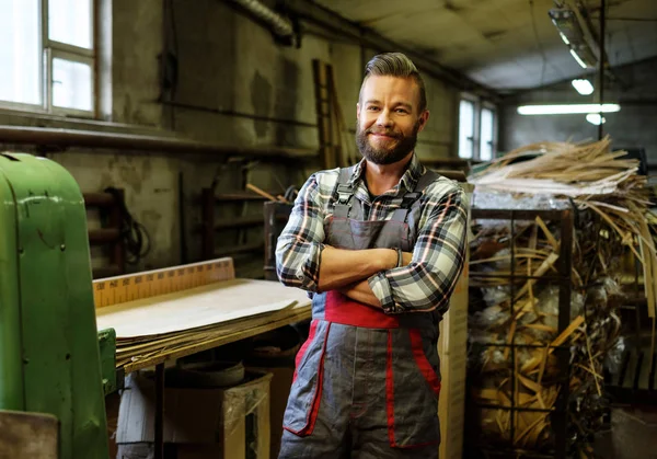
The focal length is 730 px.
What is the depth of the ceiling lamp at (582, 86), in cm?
813.3
